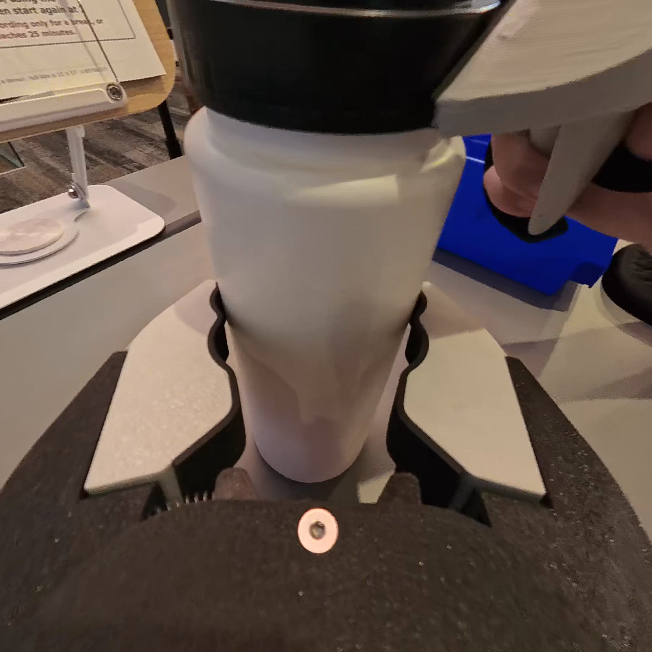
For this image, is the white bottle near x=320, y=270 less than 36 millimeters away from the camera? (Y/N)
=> N
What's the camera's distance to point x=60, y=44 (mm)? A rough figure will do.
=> Seen from the camera, point x=60, y=44 lies at a depth of 221 millimeters.
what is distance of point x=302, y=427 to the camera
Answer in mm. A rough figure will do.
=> Point x=302, y=427 lies at roughly 134 millimeters from the camera.
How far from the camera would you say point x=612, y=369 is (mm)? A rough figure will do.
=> From the lens, point x=612, y=369 is about 262 millimeters away.
